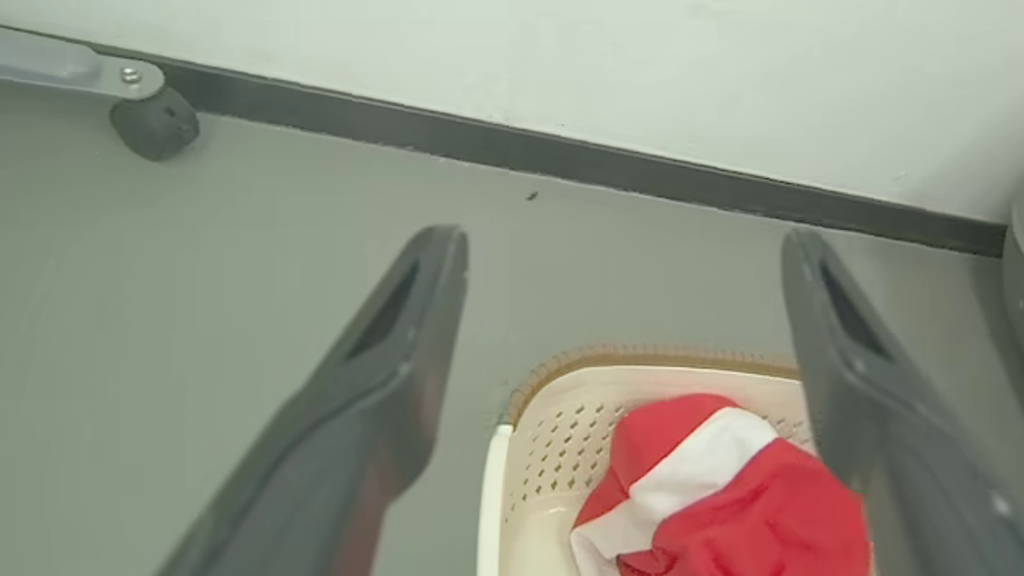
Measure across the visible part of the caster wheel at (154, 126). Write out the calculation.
True size ≈ 6.3 cm
Edge pixels: (121, 137), (195, 114)
Size in pixels = √((195 - 121)² + (137 - 114)²) = 77 px
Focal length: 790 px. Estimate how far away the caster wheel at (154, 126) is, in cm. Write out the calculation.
Depth = focal length × true size / size in pixels = 790 × 6.3 / 77 = 64.6 cm
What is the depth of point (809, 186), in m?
0.796
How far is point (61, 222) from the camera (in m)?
0.586
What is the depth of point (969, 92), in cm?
71.4
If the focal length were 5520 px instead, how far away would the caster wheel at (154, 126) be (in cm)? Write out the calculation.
Depth = focal length × true size / size in pixels = 5520 × 6.3 / 77 = 451.6 cm
